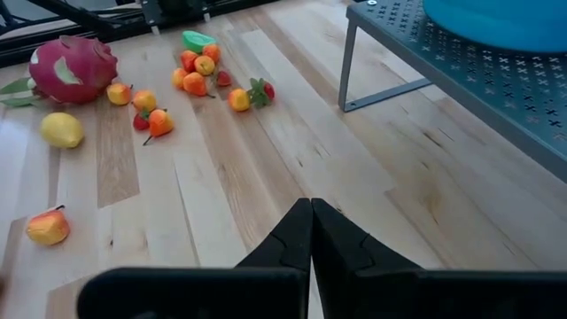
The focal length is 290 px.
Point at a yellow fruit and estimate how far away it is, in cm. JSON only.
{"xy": [62, 128], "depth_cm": 35.6}
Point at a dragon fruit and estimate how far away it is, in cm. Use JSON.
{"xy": [73, 61], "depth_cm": 38.2}
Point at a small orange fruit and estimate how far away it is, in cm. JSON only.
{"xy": [205, 66], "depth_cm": 45.0}
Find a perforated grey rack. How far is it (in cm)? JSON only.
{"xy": [507, 84], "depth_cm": 20.1}
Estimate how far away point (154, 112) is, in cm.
37.2
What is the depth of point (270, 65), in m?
0.48
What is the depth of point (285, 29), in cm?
55.9
